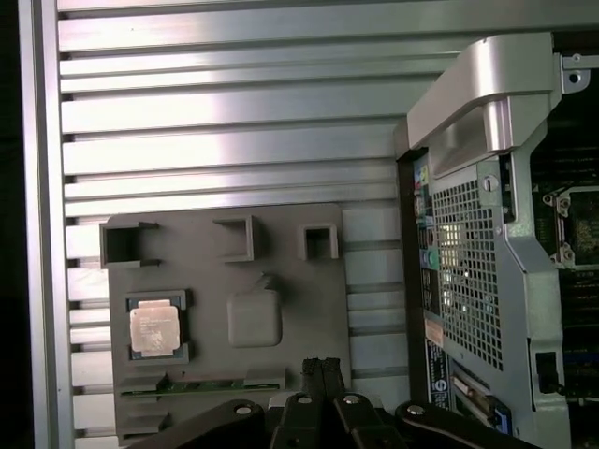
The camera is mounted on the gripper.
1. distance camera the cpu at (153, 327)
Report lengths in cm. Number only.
32.4
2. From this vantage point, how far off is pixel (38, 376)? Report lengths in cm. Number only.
34.3
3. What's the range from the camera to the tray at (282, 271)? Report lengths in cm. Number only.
34.3
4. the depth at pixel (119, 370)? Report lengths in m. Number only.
0.338
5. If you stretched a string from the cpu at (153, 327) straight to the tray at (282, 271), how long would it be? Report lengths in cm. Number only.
12.3
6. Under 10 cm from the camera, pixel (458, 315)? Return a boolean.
false
